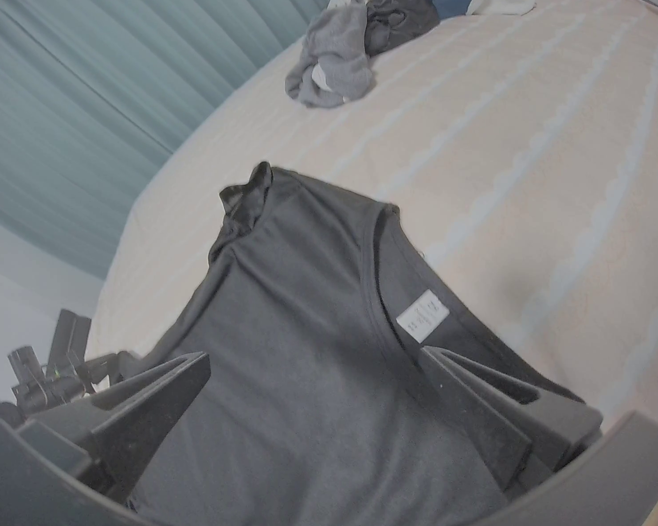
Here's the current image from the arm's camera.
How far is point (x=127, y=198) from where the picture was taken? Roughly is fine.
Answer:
It's roughly 52 inches from the lens.
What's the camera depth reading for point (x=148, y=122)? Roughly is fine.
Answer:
40 inches from the camera.
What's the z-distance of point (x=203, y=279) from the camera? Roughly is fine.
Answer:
The depth is 11 inches.
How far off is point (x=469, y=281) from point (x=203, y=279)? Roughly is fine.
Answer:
About 12 inches apart.
